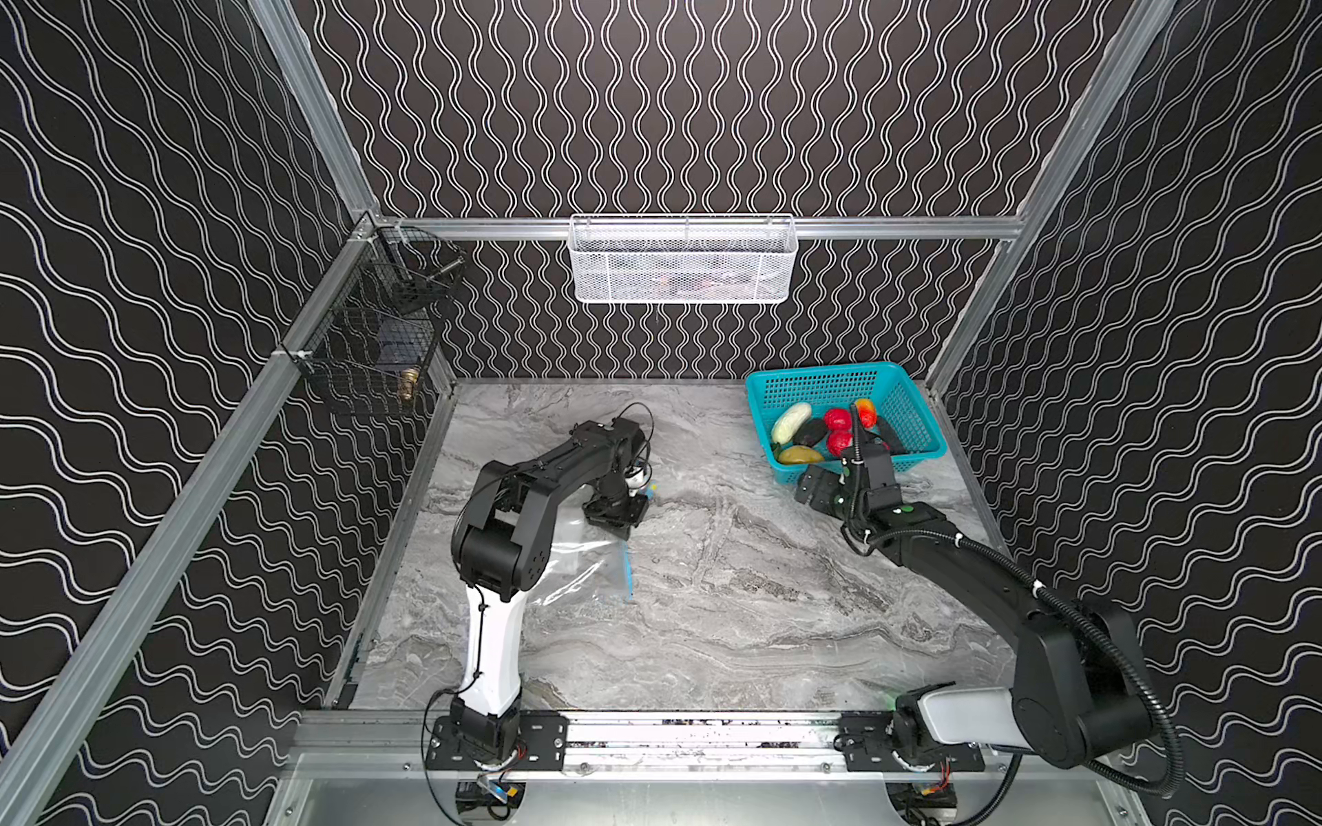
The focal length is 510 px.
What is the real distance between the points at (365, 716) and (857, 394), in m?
1.103
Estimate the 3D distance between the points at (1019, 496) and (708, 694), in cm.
69.1
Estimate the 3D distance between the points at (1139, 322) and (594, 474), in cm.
78.8
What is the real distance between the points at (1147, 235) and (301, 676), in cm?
137.2
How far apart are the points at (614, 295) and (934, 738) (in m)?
0.813
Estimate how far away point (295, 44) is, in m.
0.724
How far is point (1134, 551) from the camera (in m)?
0.715
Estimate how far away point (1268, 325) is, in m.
0.556
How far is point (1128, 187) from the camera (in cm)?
74.8
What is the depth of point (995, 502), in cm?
105.0
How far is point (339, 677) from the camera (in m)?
0.869
